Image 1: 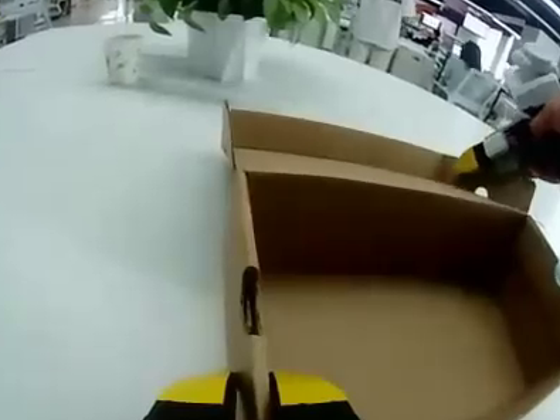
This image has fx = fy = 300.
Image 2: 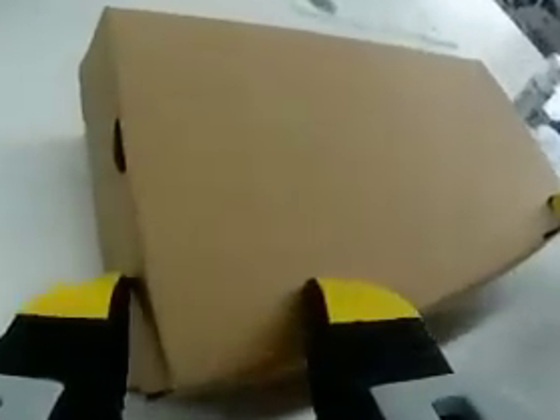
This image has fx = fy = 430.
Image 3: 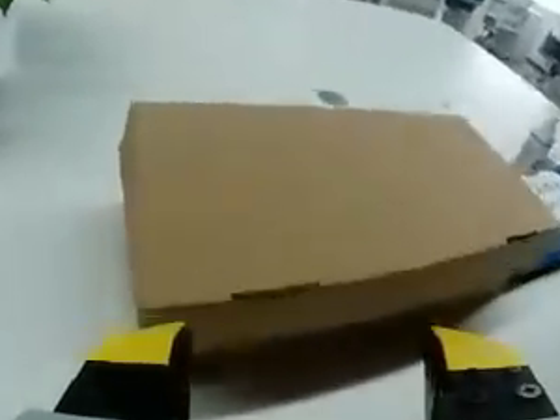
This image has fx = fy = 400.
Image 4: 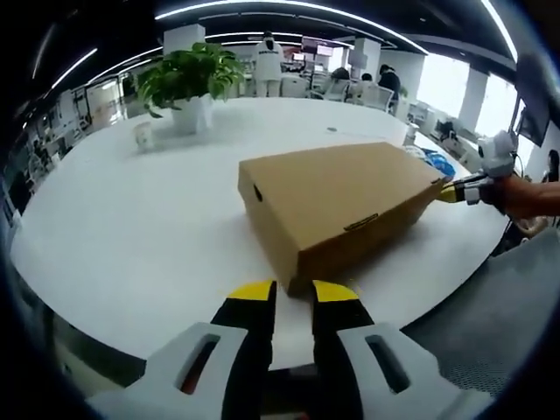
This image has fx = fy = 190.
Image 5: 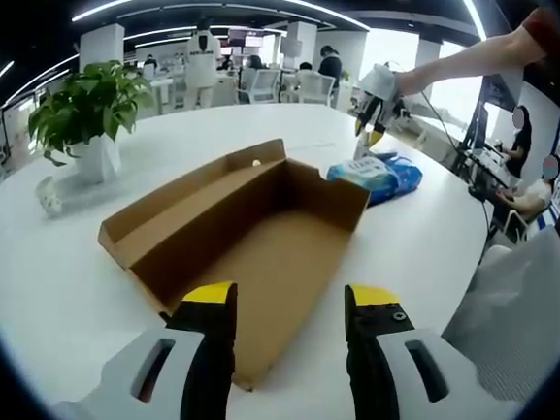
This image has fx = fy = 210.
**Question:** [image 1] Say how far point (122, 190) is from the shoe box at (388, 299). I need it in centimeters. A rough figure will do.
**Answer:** 25 centimeters

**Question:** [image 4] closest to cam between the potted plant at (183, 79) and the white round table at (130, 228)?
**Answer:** the white round table

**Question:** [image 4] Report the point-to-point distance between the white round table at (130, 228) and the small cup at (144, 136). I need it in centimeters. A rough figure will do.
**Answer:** 33 centimeters

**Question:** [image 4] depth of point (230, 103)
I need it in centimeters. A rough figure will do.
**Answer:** 87 centimeters

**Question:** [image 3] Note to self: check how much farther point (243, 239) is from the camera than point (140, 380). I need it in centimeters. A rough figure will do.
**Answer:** 11 centimeters

